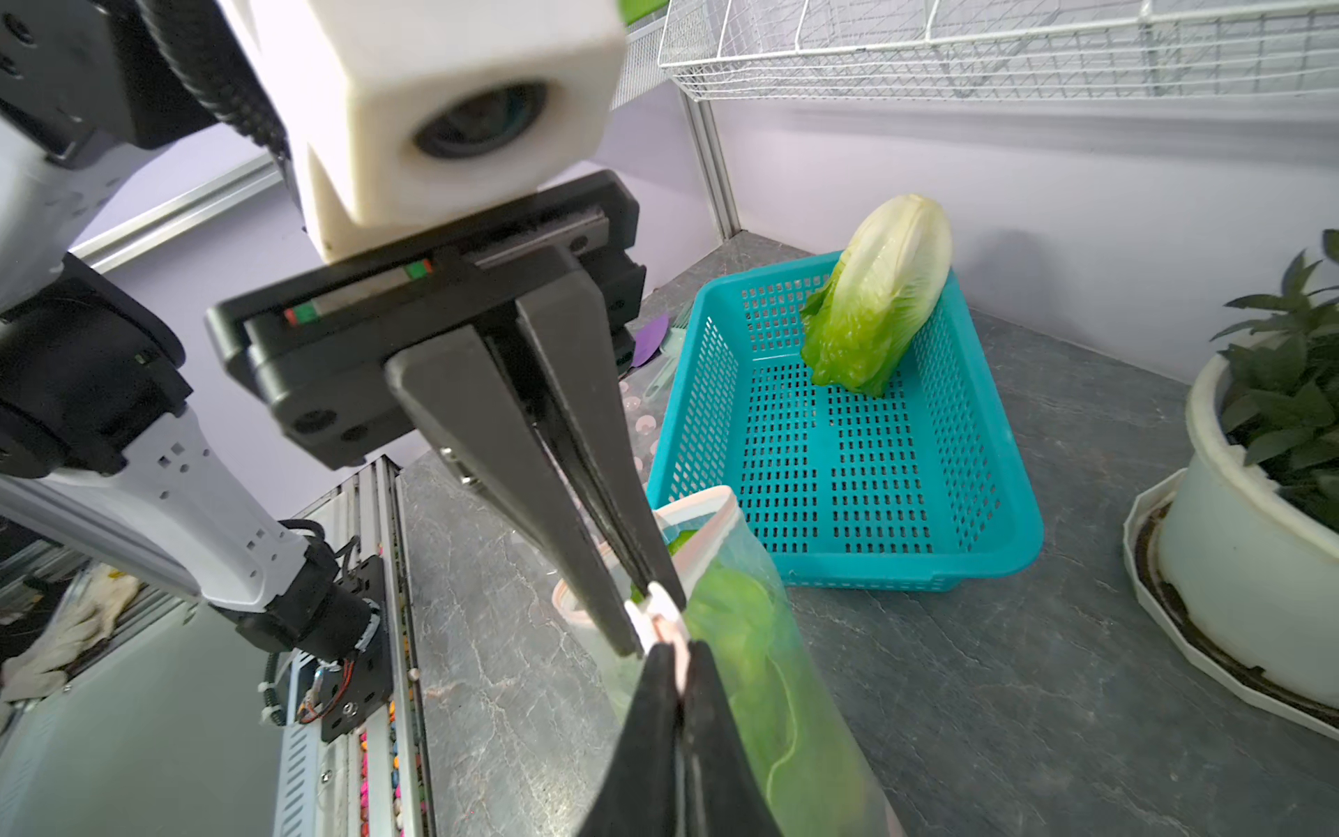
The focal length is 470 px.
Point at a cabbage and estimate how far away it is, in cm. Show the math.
Location: (867, 312)
Edge pixels: (834, 269), (924, 322)
Span in the image = sqrt((924 - 834)**2 + (322 - 269)**2) = 104 px
True span ~ 9.6 cm
Distance from the camera = focal length * true span / span in the image = 470 * 9.6 / 104 = 43.4 cm
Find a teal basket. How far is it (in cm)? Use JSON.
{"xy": [886, 492], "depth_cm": 43.0}
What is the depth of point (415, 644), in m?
0.52
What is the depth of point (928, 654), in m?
0.34
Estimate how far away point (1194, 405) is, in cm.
25.1
